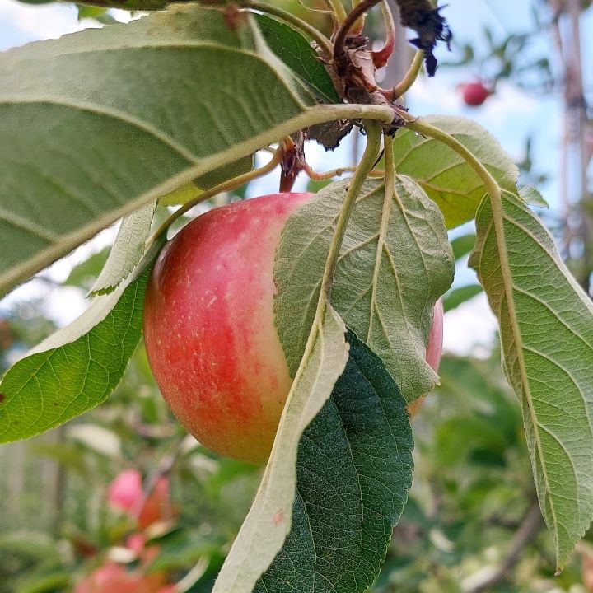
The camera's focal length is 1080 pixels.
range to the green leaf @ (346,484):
25.5 cm.
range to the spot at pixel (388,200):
27.3 cm.
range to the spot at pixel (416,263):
26.9 cm.
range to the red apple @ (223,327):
26.7 cm.
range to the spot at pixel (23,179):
20.8 cm.
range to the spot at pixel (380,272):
26.9 cm.
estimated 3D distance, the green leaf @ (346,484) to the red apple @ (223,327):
4.9 cm.
